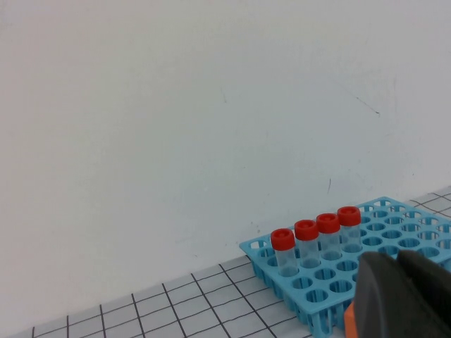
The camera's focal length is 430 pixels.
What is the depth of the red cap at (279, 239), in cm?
48.4
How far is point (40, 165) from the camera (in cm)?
54.5
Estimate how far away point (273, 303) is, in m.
0.55
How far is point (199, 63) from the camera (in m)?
0.59
